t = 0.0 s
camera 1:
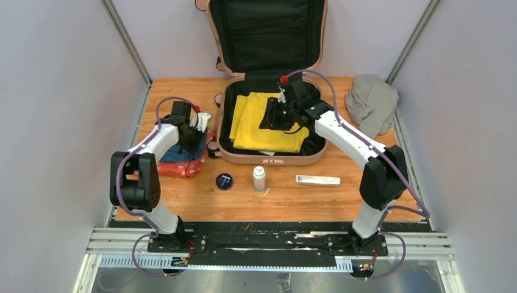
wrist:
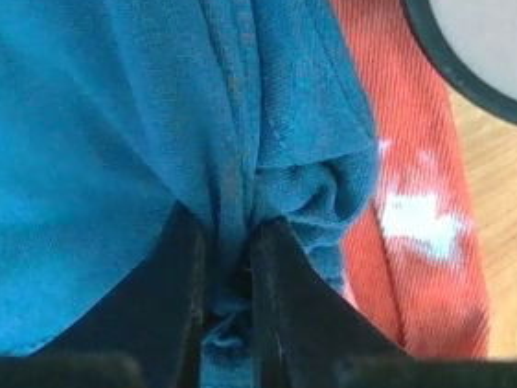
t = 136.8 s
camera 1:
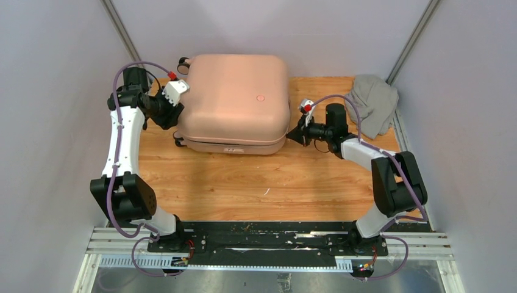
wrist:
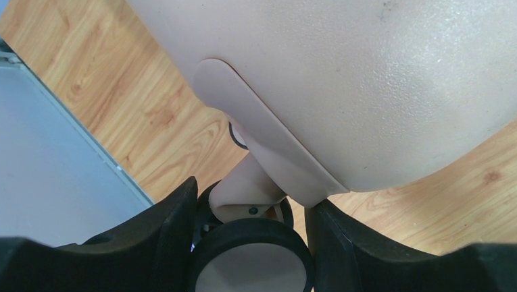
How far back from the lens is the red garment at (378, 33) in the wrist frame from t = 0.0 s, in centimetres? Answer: 15 cm
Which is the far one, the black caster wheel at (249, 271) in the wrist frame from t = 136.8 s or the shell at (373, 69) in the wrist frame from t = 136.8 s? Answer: The black caster wheel
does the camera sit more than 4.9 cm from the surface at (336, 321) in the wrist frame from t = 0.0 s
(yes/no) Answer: Yes
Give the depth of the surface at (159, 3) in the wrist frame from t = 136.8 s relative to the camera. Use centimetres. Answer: 10 cm
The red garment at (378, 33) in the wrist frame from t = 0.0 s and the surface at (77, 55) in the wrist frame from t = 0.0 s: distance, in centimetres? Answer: 6 cm
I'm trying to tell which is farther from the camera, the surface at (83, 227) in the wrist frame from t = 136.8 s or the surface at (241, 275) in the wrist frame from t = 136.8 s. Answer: The surface at (83, 227) in the wrist frame from t = 136.8 s
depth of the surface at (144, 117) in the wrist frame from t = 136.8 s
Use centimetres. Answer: 40 cm
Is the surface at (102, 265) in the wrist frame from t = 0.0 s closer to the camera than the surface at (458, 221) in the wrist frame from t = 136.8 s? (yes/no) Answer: Yes
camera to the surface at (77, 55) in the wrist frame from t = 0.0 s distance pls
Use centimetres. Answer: 13 cm
